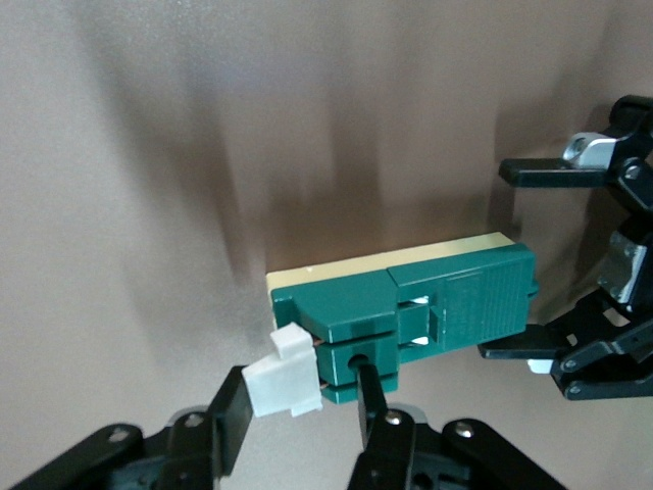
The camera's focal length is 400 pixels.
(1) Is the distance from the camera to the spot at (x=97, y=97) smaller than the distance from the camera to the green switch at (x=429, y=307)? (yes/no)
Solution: yes
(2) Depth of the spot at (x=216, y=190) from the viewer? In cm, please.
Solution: The spot at (x=216, y=190) sits about 16.1 centimeters away.
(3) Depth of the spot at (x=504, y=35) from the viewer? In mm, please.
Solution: 159 millimeters from the camera.
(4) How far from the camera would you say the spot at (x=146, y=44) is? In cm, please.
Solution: I'd say 13.6 centimeters.
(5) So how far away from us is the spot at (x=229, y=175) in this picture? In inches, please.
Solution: About 6.3 inches from the camera.
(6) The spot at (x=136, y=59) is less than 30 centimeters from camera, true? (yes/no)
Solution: yes
